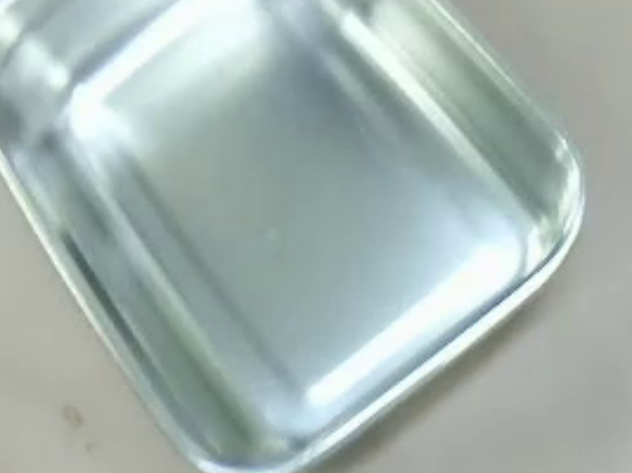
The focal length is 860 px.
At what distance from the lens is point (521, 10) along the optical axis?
287 millimetres

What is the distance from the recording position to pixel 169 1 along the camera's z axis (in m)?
0.307

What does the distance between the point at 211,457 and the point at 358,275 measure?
0.083 m

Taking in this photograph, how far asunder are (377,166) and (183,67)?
83mm

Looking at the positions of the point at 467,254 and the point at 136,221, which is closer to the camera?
the point at 467,254

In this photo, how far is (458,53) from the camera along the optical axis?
23.2 cm

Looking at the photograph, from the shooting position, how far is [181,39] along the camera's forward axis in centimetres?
31.1

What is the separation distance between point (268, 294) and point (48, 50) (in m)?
0.118

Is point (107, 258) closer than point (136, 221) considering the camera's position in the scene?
Yes

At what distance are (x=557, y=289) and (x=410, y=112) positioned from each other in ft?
0.248

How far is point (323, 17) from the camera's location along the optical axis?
0.980ft

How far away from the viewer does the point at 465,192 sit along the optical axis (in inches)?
10.59

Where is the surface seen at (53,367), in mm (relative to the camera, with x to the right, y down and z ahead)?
(-92, 44, 288)

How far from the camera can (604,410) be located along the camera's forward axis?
24.2 cm

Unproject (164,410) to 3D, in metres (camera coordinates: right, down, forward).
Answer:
(-0.039, 0.044, 0.217)

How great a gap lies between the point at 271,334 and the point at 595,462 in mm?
108

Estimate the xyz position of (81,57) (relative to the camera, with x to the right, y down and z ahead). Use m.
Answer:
(-0.085, -0.067, 0.303)

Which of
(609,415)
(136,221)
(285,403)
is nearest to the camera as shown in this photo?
(609,415)

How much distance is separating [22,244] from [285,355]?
11.2cm

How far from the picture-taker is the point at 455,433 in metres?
0.250

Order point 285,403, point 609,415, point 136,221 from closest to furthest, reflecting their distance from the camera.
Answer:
point 609,415, point 285,403, point 136,221

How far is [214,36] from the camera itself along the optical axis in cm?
30.8
